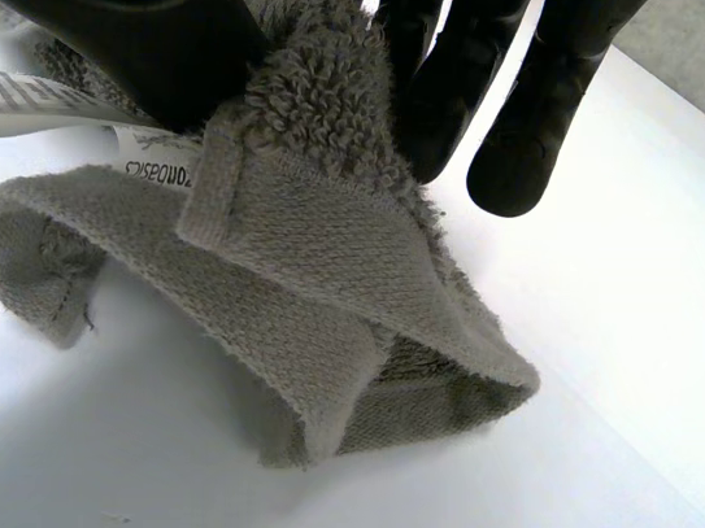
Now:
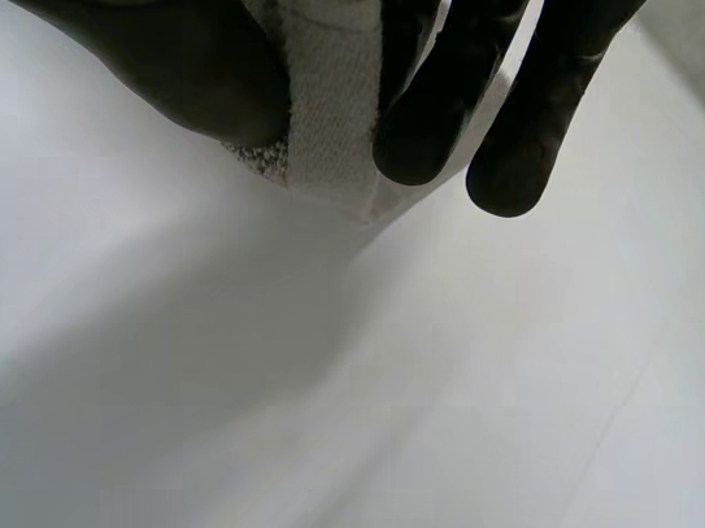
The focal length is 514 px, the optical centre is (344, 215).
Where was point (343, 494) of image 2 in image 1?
out of view
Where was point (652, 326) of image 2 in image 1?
out of view
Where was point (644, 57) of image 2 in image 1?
[687, 114]
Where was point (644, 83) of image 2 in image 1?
[702, 138]
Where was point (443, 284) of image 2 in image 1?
[647, 433]
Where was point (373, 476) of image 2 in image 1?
out of view
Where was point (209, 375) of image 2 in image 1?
out of view
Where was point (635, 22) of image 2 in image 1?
[660, 82]
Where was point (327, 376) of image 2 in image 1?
out of view
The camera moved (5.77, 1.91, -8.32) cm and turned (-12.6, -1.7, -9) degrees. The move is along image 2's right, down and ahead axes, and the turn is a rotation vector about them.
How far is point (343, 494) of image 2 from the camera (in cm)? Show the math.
Same point in image 1: out of view, so can't triangulate
Depth ≈ 22.7 cm
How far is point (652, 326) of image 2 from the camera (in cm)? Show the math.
Same point in image 1: out of view, so can't triangulate
Depth ≈ 36.9 cm
